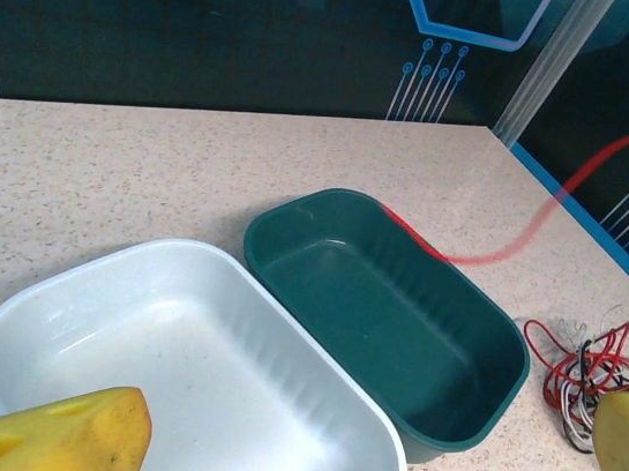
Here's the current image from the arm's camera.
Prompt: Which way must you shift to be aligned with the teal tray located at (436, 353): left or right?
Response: right

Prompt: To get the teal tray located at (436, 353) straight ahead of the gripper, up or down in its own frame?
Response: down

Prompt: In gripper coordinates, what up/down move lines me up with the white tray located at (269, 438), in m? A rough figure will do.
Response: down: 0.19

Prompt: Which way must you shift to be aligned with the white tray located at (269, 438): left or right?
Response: left

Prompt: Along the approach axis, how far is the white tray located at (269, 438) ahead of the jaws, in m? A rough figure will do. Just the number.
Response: 0.15

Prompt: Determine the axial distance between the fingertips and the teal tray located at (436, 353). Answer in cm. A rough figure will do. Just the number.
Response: 27

